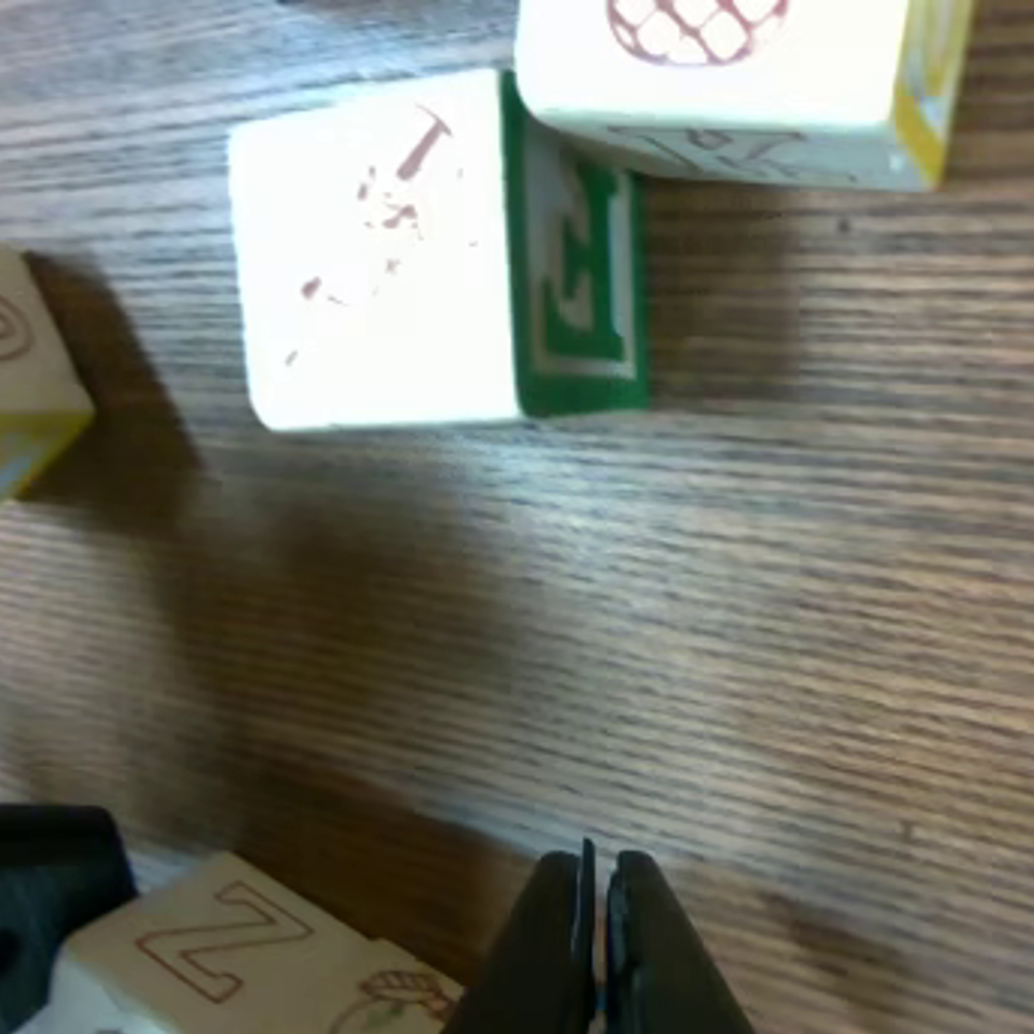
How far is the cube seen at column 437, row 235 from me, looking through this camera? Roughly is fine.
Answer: 8 centimeters, roughly.
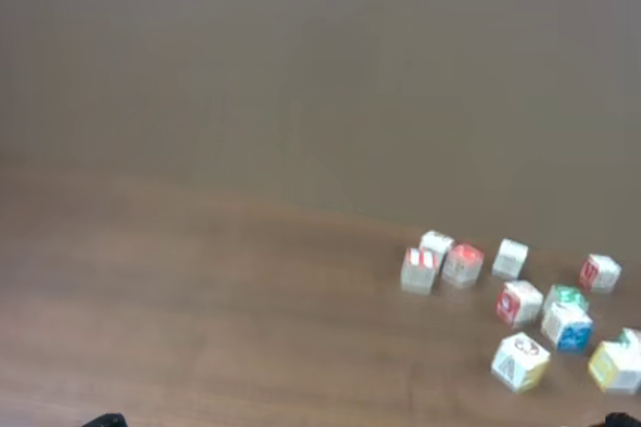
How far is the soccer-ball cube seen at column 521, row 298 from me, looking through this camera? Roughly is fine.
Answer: 46 centimeters, roughly.
